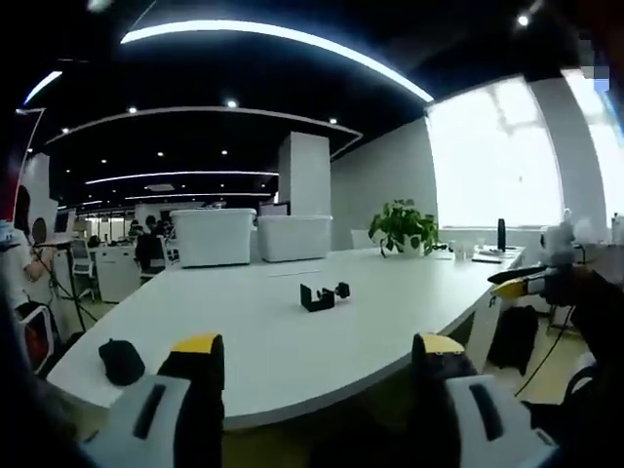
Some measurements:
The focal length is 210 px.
### Tell me which of the small black clamp fixture at 323,295 and the surface at 265,184 sits nearer to the lens.
the small black clamp fixture at 323,295

### In this photo, does the white desk at 253,351 lie less than 0.37ft from the point the shot was taken from? Return a boolean.
false

### Relative to the camera, is the surface at 409,261 nearer than the surface at 398,76? Return a boolean.
true

### Tell me the distance between the potted plant at 408,227 and the surface at 265,184. Measure in feet.
17.2ft

### What's the spatial distance between the small black clamp fixture at 323,295 and the white desk at 253,351, in feet?
0.7ft

### How far away from the viewer does the potted plant at 408,227 sit, in feet?
3.3ft

### Distance of the surface at 178,176 from the lens, in feet?
14.9ft

